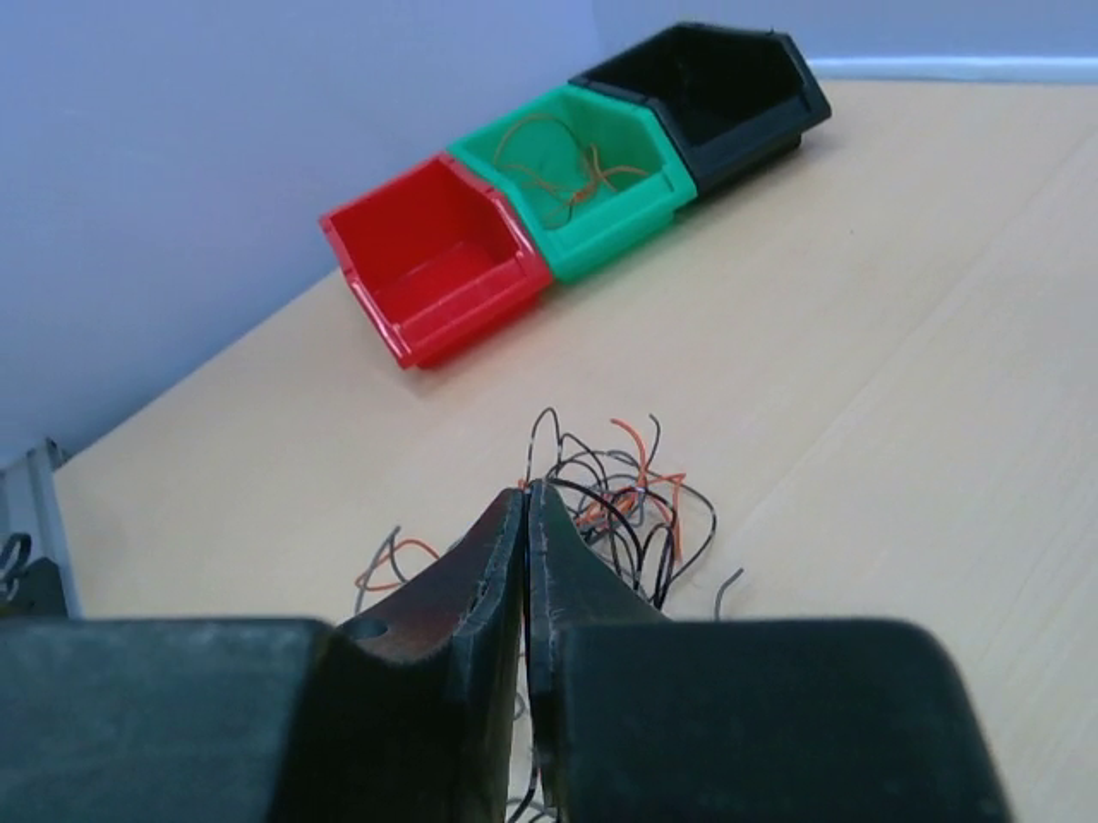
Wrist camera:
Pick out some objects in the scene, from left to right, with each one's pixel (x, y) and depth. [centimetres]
red plastic bin: [434, 256]; 59.4 cm
green plastic bin: [589, 175]; 58.6 cm
black plastic bin: [731, 102]; 57.3 cm

